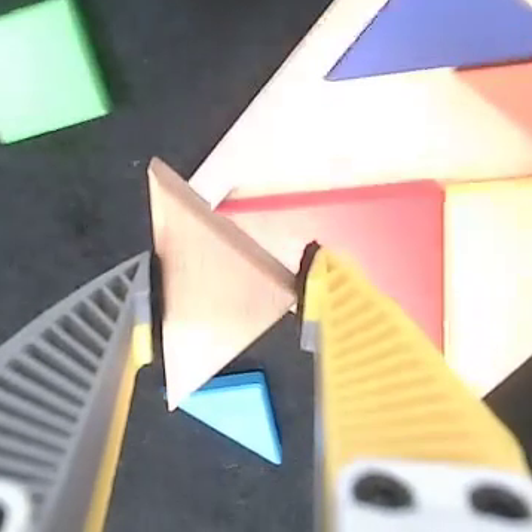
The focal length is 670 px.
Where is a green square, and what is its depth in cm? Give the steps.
Position in the image: (34, 67)
Edge pixels: (15, 9), (56, 130)
Size in pixels = sqrt((56 - 15)^2 + (130 - 9)^2) = 128 px
Actual size ≈ 3.6 cm
Depth = focal length * actual size / size in pixels = 670 * 3.6 / 128 = 18.8 cm
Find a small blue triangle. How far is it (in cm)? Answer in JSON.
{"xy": [234, 409], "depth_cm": 22.9}
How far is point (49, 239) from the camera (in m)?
0.223
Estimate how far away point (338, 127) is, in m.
0.199
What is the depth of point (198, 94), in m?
0.202
